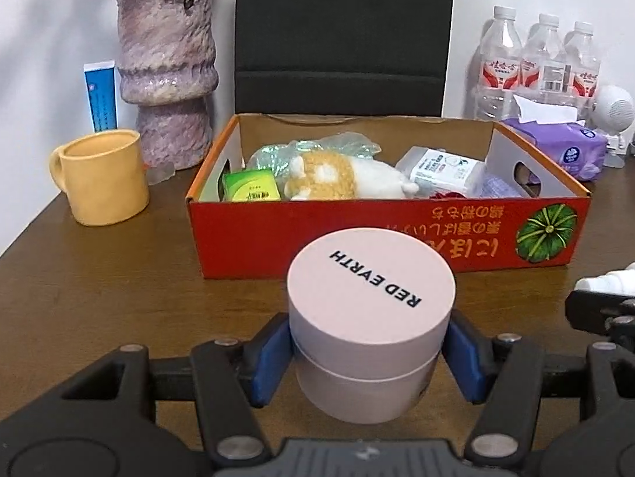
How long is the pink jar at pixel (370, 318) in reality?
Answer: 6.9 cm.
camera to the green packet at pixel (251, 188) distance pls
Answer: 40.1 cm.
Which lies at the greater depth: the plush toy at pixel (338, 175) or the red cardboard box at pixel (266, 241)?
Answer: The plush toy.
From the camera's point of view, is the brown worktop at pixel (82, 288) or the white wipes pack at pixel (440, 169) farther away?
Answer: The white wipes pack.
How wide is the pink jar at pixel (370, 318) from the gripper's point of view?
Answer: 4.7 cm.
I'm trying to figure out if the yellow mug at pixel (102, 178) or the tall black paper bag at pixel (347, 14) is closer to the camera. Which?
Answer: The yellow mug.
